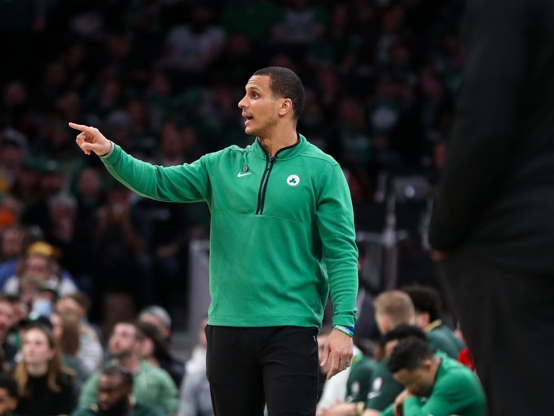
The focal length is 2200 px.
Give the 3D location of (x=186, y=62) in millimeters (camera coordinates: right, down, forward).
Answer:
(-1263, -2042, 30866)

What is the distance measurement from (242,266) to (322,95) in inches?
762

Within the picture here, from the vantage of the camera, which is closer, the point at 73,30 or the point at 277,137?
the point at 277,137

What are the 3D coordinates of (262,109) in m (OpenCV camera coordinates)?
(-0.06, -0.41, 9.18)

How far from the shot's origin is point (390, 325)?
1499 centimetres

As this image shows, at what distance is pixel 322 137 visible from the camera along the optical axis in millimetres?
27013

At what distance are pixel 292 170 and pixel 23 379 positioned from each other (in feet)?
26.1

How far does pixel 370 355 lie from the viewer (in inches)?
678

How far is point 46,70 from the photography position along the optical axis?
30781 mm

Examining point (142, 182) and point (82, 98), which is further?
point (82, 98)

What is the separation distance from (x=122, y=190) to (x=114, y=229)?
22.4 inches

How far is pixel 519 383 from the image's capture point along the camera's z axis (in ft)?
19.3

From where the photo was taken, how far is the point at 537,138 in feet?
19.1

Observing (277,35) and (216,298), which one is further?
(277,35)

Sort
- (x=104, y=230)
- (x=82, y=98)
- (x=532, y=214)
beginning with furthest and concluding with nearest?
(x=82, y=98), (x=104, y=230), (x=532, y=214)

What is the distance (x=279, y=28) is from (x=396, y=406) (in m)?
18.4

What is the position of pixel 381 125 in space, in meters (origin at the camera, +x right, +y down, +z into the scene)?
(1.31, -1.04, 27.74)

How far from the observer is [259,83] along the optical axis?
362 inches

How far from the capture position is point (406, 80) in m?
28.7

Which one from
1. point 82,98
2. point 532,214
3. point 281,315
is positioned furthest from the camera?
point 82,98

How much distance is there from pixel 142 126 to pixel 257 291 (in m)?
18.8

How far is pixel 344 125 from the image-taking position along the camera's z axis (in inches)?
1076

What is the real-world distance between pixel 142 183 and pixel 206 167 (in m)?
0.32
